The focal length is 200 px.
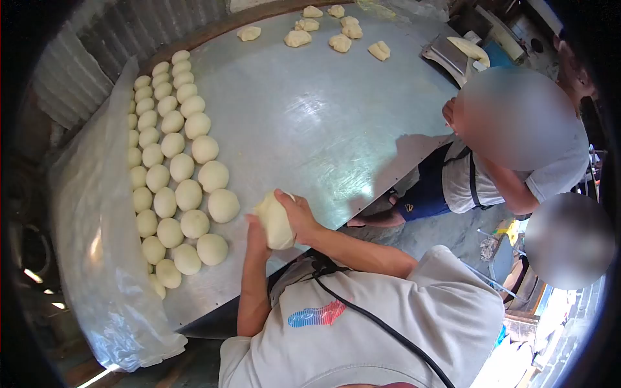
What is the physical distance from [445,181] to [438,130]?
21.4 centimetres

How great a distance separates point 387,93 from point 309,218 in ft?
1.964

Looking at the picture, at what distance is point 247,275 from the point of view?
36.4cm

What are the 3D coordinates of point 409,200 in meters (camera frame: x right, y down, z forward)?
(0.434, 0.007, 0.807)

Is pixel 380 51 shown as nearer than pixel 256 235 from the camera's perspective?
No

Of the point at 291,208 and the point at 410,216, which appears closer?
the point at 291,208

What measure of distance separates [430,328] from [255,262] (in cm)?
32.1

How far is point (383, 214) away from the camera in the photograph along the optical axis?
1033 mm

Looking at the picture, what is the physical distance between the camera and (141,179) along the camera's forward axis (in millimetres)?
448

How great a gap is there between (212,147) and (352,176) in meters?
0.414

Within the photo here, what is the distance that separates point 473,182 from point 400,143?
29.0 cm

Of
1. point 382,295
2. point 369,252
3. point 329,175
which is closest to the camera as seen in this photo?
point 382,295

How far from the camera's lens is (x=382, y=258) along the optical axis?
34.6 cm

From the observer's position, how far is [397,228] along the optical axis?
1362 mm

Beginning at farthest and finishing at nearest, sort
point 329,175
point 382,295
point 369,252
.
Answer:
point 329,175 → point 369,252 → point 382,295

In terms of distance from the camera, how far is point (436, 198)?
0.654 m

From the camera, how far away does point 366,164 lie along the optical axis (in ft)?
1.897

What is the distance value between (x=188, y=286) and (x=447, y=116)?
0.874 m

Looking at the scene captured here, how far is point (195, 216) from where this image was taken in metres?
0.453

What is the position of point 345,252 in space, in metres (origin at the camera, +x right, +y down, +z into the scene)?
(0.065, 0.103, 0.366)

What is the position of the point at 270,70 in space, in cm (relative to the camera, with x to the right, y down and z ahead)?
(-14.9, -46.3, 60.3)

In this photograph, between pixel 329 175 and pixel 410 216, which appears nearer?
pixel 329 175

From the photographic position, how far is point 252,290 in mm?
359
